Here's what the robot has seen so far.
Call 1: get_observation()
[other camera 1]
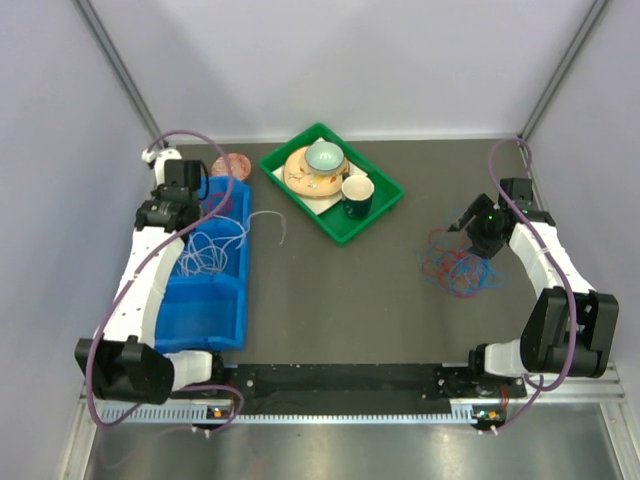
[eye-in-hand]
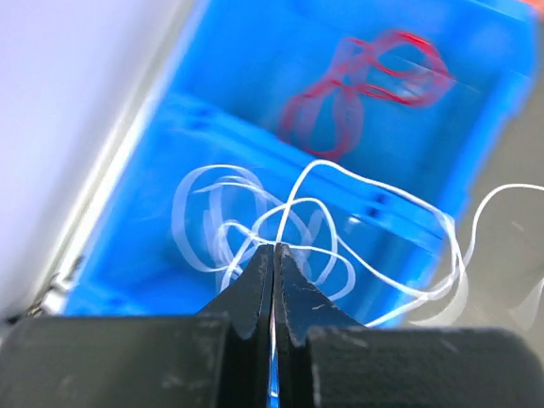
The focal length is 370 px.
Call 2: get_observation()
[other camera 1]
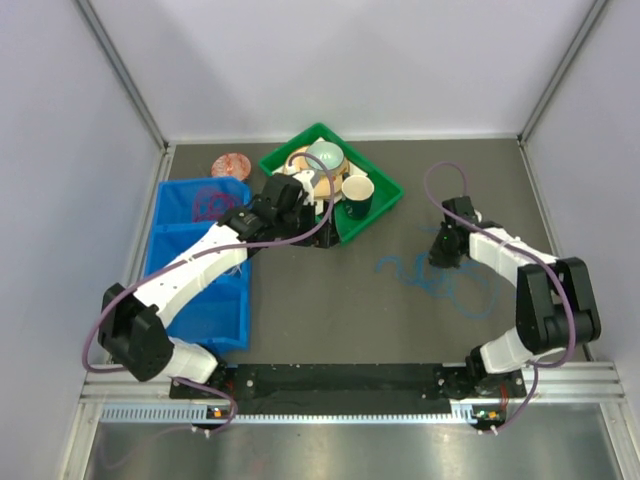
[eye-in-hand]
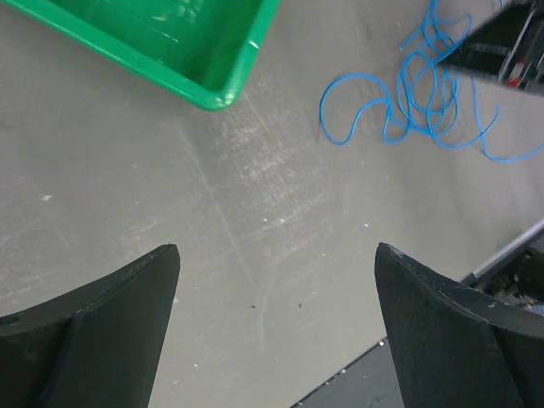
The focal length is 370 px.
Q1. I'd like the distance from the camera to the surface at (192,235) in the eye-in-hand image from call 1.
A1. 0.372 m.

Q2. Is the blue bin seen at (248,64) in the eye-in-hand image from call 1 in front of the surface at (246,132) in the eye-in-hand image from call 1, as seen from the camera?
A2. No.

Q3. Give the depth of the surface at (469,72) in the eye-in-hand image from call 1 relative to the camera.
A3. 0.308 m.

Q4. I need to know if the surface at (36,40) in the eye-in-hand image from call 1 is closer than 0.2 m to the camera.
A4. No.

